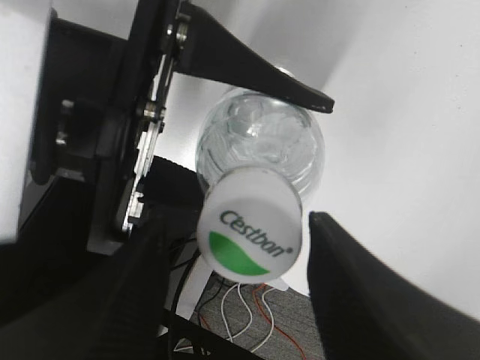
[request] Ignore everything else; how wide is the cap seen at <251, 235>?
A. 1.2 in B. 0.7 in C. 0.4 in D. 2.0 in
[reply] A.
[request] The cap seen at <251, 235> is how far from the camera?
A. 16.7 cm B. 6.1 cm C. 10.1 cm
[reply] C.
